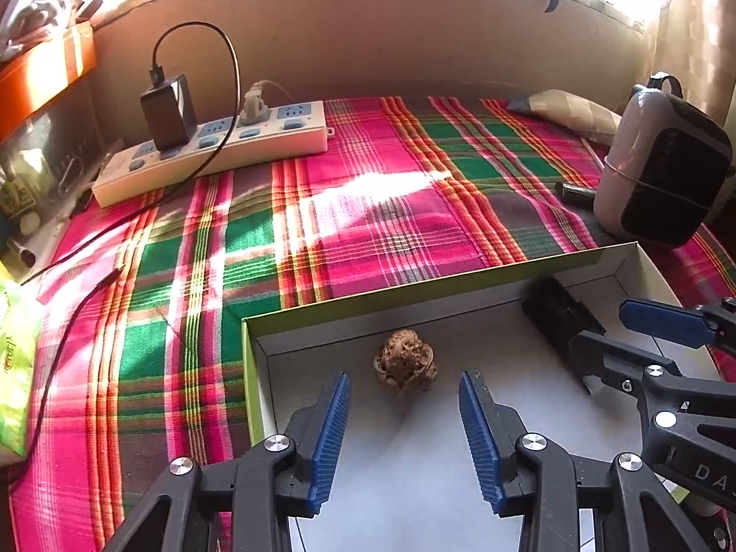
To focus on the power strip instead of the walnut, should a photographer set the lens nearer or farther? farther
With only the camera's flash lighting them and equally reflective surfaces, which should I tell someone will look brighter, the walnut or the power strip? the walnut
